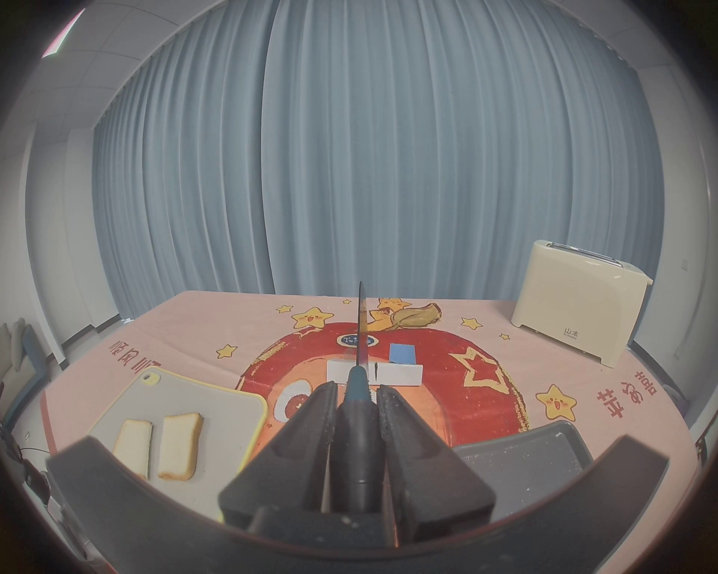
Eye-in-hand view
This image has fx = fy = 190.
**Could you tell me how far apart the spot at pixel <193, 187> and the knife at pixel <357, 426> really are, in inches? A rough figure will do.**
58 inches.

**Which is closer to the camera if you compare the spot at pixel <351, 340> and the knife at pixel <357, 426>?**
The knife at pixel <357, 426>.

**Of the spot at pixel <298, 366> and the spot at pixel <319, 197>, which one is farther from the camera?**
The spot at pixel <319, 197>.

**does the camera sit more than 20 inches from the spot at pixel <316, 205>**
Yes.

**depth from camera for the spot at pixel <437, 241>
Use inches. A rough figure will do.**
33 inches.

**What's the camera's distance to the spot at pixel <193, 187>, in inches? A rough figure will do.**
35 inches.

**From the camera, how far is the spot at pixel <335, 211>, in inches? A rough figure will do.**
35 inches.

